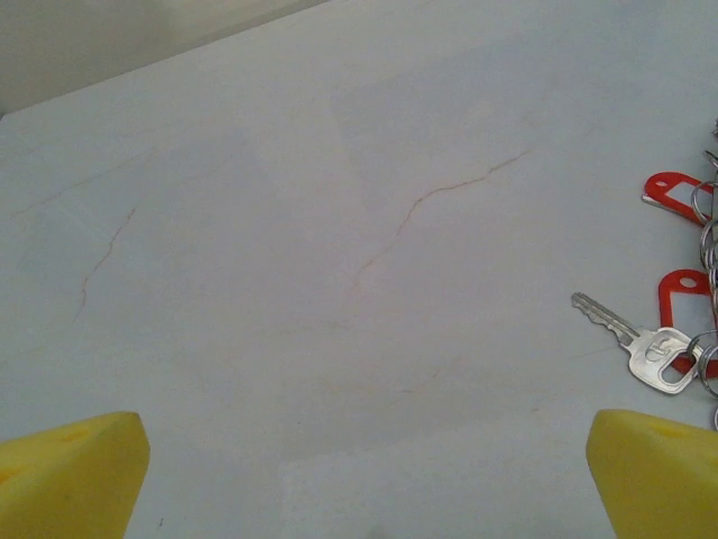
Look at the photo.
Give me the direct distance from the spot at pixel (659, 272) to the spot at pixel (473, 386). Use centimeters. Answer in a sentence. That's roughly 9.7 cm.
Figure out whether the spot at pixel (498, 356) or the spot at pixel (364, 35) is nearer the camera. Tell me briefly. Should be the spot at pixel (498, 356).
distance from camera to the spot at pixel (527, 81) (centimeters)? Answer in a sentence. The depth is 28.9 cm.
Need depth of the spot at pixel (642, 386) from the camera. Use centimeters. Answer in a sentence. The depth is 17.0 cm.
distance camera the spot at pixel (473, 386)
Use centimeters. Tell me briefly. Roughly 18.7 cm from the viewpoint.
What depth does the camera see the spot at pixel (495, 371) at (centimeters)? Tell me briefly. 18.8 cm.
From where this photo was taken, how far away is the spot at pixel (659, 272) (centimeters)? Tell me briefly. Around 19.4 cm.
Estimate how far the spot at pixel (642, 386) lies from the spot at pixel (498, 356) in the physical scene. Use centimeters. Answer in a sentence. It's about 5.5 cm.
